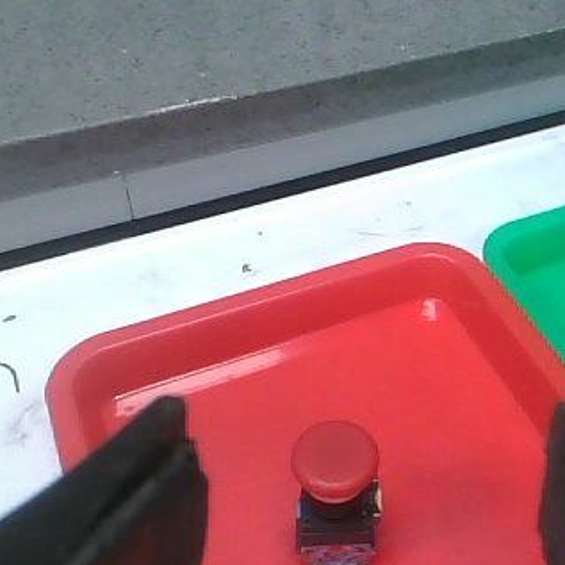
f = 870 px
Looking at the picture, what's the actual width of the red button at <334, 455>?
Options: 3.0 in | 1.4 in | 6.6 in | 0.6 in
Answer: 1.4 in
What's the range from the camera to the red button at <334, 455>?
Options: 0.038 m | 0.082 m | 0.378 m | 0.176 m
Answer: 0.378 m
